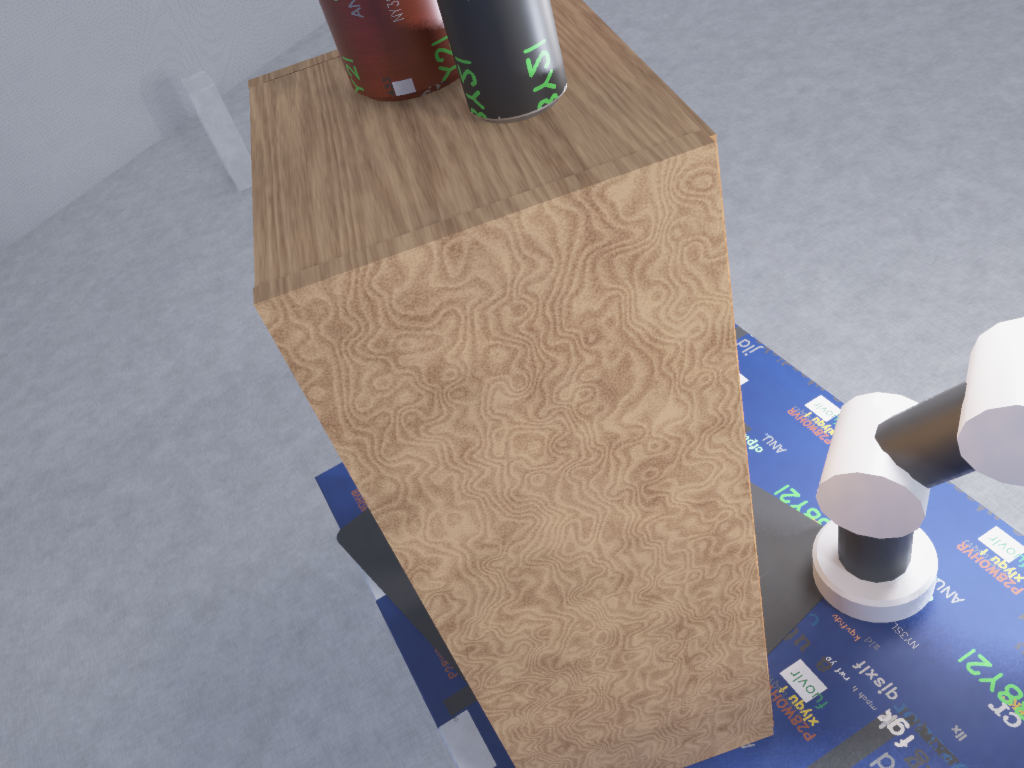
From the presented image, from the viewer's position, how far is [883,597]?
2.631 feet

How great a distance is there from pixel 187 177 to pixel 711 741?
11.471ft

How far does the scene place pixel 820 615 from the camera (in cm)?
84.4

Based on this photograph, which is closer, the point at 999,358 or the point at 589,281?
the point at 589,281

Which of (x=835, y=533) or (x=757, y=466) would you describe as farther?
(x=757, y=466)

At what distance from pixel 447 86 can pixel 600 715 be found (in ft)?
1.55

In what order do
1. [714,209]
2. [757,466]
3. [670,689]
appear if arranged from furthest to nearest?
[757,466]
[670,689]
[714,209]

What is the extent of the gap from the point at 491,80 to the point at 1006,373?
425 millimetres

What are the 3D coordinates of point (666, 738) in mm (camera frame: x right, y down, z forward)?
(128, 294, 730)

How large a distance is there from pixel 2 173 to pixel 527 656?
372.5 centimetres

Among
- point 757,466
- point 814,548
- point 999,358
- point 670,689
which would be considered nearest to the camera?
point 999,358

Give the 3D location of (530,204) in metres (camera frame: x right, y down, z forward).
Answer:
(0.008, -0.079, 0.386)

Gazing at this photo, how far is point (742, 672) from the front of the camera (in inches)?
27.16

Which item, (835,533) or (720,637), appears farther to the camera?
(835,533)

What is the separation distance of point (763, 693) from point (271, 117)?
1.885ft

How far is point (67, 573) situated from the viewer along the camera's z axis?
2158mm

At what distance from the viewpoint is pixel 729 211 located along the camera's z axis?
8.420 ft

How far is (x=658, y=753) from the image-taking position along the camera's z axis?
2.438ft

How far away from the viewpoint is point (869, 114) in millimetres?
2754

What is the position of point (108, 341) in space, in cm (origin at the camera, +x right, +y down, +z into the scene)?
(-132.5, -14.0, 289.0)

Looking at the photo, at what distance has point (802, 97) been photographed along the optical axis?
9.603ft

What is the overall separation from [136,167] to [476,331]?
394.4cm

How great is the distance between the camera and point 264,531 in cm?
209.7
